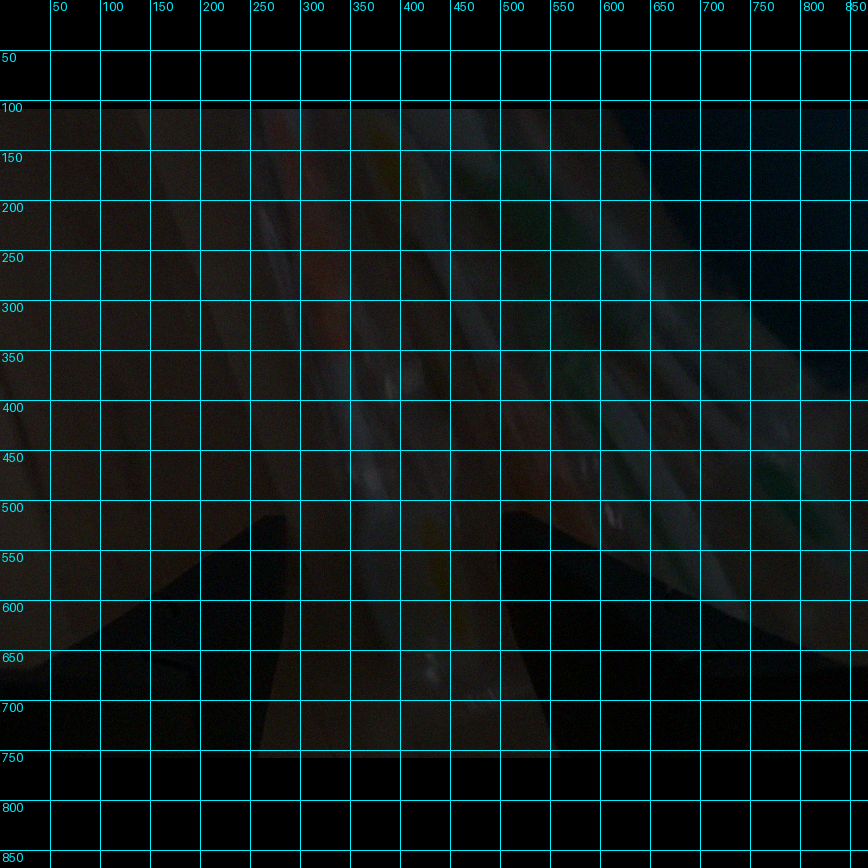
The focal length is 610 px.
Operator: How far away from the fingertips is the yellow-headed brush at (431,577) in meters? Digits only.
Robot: 0.016
